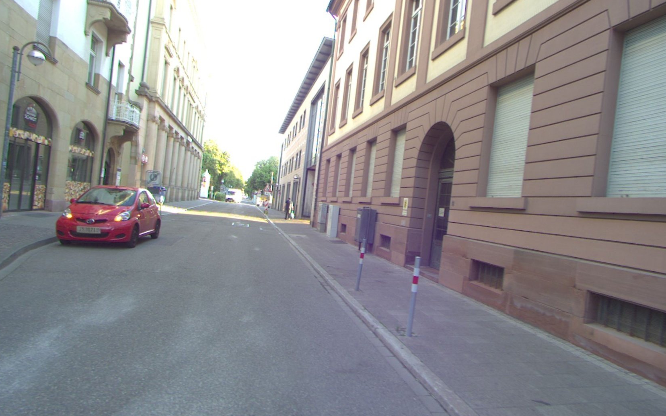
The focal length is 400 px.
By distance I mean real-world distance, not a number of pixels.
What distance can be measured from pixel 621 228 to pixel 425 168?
20.8 ft

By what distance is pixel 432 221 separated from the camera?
1093cm

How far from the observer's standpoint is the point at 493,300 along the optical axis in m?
6.95

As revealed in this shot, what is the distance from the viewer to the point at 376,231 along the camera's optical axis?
43.8 ft

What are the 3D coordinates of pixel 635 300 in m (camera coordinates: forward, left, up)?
(4.50, -3.43, -1.01)

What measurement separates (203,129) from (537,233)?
5723cm

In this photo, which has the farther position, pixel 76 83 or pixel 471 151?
pixel 76 83

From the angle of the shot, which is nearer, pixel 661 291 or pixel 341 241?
pixel 661 291

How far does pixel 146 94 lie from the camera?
26.4 meters

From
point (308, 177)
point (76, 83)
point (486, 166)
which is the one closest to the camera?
point (486, 166)

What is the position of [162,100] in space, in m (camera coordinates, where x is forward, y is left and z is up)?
(30.25, 13.00, 7.86)

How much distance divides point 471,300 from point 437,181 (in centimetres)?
421

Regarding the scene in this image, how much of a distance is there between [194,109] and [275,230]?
30.4 metres

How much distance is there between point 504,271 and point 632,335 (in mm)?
2531

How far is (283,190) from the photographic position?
49654 mm

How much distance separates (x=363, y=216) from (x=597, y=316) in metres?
8.71

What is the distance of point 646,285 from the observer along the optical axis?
4.40 meters

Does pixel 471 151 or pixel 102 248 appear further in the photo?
pixel 102 248

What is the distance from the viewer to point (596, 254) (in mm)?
5115

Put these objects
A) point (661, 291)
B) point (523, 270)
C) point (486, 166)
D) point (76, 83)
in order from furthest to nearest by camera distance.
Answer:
point (76, 83), point (486, 166), point (523, 270), point (661, 291)

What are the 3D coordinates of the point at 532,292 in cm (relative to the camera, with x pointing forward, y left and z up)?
(605, -305, -124)

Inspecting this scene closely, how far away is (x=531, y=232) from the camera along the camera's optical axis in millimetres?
6301

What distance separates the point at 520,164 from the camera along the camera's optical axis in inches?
279
